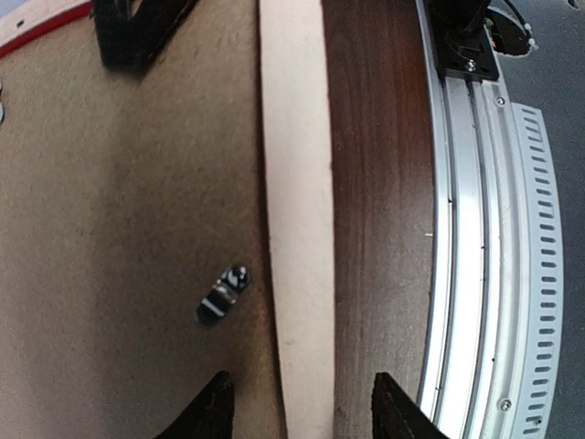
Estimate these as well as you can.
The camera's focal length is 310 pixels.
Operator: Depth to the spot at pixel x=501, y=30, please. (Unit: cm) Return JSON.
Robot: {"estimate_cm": 26.8}
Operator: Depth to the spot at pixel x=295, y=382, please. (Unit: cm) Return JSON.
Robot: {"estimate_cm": 8.6}
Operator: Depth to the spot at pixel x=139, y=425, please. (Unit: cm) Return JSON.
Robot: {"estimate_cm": 11.4}
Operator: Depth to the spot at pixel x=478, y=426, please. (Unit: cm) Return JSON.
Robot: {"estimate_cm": 18.1}
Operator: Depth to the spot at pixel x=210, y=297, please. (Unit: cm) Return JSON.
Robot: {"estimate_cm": 10.4}
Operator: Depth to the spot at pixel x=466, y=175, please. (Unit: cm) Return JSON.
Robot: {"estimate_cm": 23.2}
